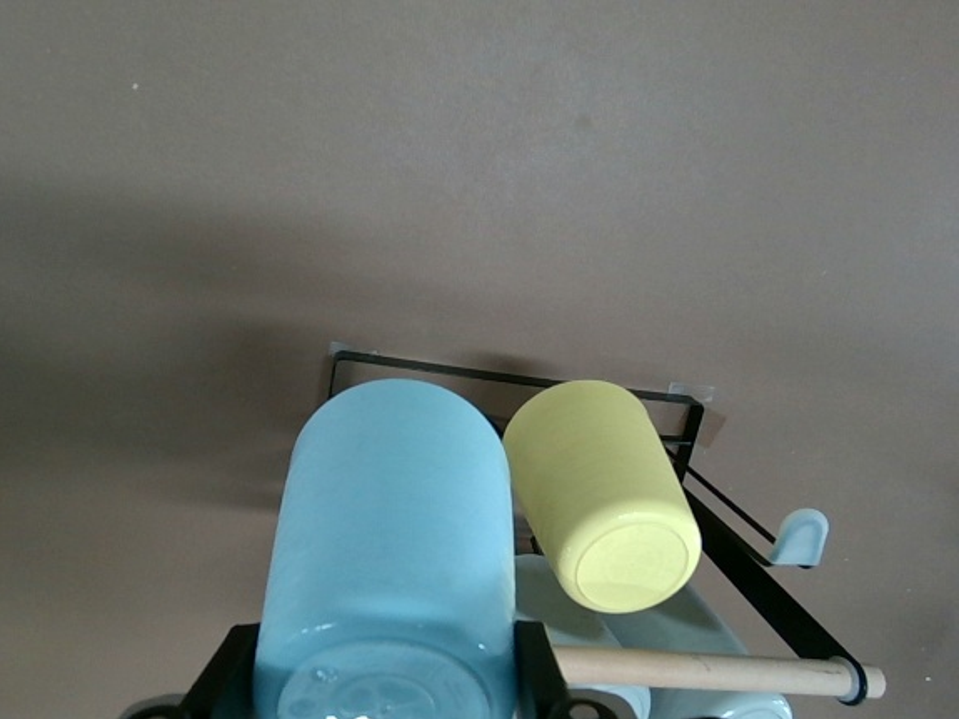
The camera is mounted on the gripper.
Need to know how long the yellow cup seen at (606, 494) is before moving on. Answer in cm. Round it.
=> around 10 cm
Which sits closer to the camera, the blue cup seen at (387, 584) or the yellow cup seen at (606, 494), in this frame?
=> the blue cup
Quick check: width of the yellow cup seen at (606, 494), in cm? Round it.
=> around 6 cm
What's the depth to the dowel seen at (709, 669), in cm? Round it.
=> around 25 cm
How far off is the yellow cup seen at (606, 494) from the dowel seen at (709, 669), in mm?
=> around 82 mm
